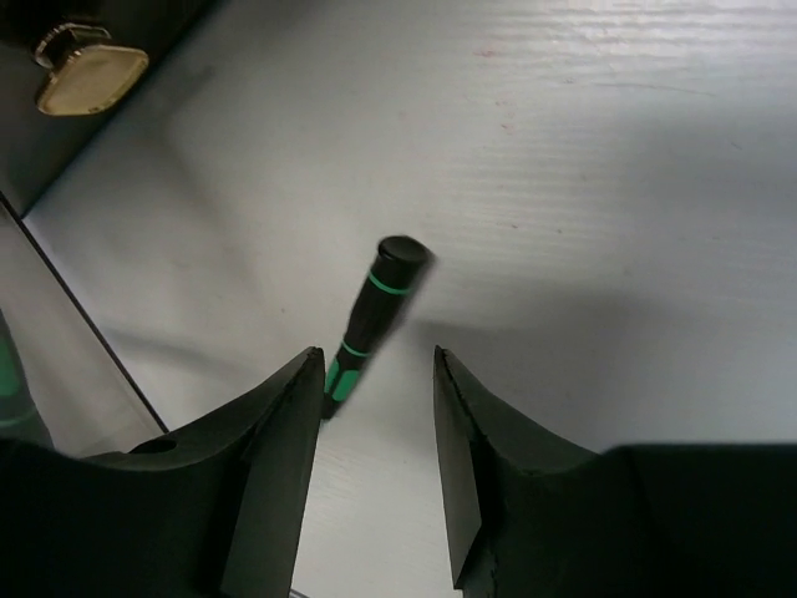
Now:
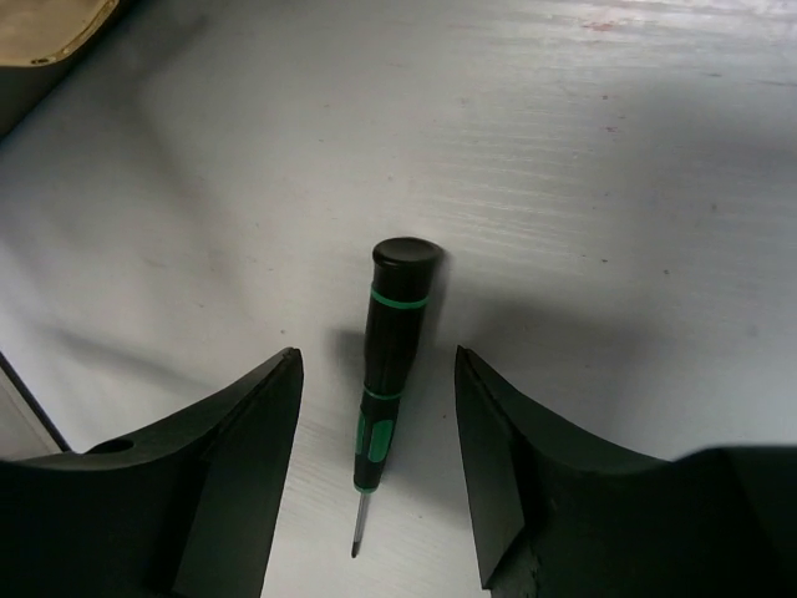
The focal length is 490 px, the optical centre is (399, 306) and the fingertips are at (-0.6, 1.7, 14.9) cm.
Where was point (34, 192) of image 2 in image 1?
[84, 215]
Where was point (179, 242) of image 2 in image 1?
[201, 245]
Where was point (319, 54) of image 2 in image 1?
[296, 89]
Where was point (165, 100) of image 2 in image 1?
[184, 133]
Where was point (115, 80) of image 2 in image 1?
[145, 120]
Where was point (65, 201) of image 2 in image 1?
[109, 220]
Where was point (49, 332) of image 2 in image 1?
[103, 333]
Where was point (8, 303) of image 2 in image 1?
[67, 312]
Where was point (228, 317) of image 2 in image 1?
[240, 303]
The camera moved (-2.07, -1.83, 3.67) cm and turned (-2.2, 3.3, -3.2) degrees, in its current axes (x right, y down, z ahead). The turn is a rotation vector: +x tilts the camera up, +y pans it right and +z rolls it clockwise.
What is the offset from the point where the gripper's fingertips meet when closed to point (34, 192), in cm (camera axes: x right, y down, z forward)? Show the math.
Same point in image 1: (84, 215)
Lens distortion: small
With the camera's turn undone = (84, 215) rotated by (2.2, -3.3, 3.2) degrees = (46, 172)
Parallax in y = 172 − 192 = -20 px
Pixels from centre = 172 − 306 = -134 px
Depth = (focal length × move down − pixels from centre × move ahead) ÷ parallax = (490 × (-1.83) − (-134) × 3.67) ÷ (-20) = (-896.7 − (-491.78)) ÷ (-20) = -404.92 ÷ (-20) = 20.2 cm
Right of the camera ≈ -15.3 cm
Down from the camera ≈ -4.8 cm
From the fingertips = (right, down, depth) − fingertips = (-15.3, -4.8, 20.2) − (-0.6, 1.7, 14.9) = (-14.7, -6.5, 5.3) cm
Between the fingers? no
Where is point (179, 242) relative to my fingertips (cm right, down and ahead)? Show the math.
Same point in image 1: (201, 245)
Lens distortion: small
With the camera's turn undone = (201, 245) rotated by (2.2, -3.3, 3.2) degrees = (170, 212)
Parallax in y = 212 − 242 = -30 px
Pixels from centre = 212 − 306 = -94 px
Depth = (focal length × move down − pixels from centre × move ahead) ÷ parallax = (490 × (-1.83) − (-94) × 3.67) ÷ (-30) = (-896.7 − (-344.98)) ÷ (-30) = -551.72 ÷ (-30) = 18.4 cm
Right of the camera = (x − centre x) × depth ÷ focal length = (179 − 399) × 18.4 ÷ 490 = -8.3 cm
Down from the camera = (y − centre y) × depth ÷ focal length = (242 − 306) × 18.4 ÷ 490 = -2.4 cm
From the fingertips = (right, down, depth) − fingertips = (-8.3, -2.4, 18.4) − (-0.6, 1.7, 14.9) = (-7.7, -4.1, 3.5) cm
Between the fingers? no
